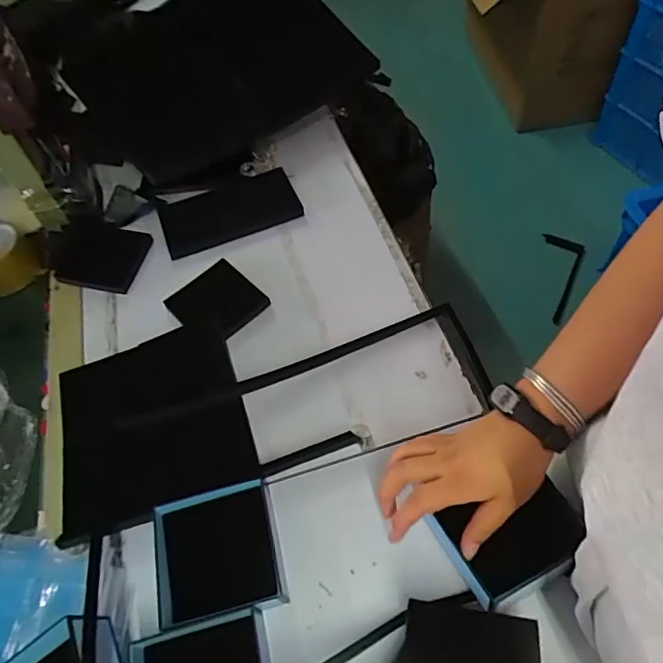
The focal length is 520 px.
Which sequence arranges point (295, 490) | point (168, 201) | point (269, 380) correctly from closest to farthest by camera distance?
point (295, 490), point (269, 380), point (168, 201)

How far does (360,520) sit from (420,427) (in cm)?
11.0

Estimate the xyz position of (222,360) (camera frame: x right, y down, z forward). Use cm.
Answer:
(-11.8, 3.1, 56.0)

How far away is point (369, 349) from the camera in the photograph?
1.851ft

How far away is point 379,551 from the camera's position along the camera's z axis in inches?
17.96

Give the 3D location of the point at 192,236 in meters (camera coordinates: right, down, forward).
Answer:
(-0.180, -0.123, 0.672)

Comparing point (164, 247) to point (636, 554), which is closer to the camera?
point (636, 554)

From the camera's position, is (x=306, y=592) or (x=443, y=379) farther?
(x=443, y=379)

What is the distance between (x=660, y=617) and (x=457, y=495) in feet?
0.610

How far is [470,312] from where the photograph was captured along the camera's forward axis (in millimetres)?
1952

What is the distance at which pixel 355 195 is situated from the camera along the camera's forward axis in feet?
2.304

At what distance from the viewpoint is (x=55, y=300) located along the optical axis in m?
0.649

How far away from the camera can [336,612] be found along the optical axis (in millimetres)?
433

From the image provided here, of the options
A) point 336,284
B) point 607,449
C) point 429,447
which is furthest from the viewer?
point 336,284

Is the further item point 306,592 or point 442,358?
point 442,358

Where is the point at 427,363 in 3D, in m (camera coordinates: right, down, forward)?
(0.103, 0.034, 0.554)

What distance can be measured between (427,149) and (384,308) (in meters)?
0.821

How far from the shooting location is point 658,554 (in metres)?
0.208

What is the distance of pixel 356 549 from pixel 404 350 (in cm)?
21.1

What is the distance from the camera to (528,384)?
1.351 feet

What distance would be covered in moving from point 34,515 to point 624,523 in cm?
51.9

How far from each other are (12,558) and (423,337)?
459mm

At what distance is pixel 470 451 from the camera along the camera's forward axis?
416 millimetres
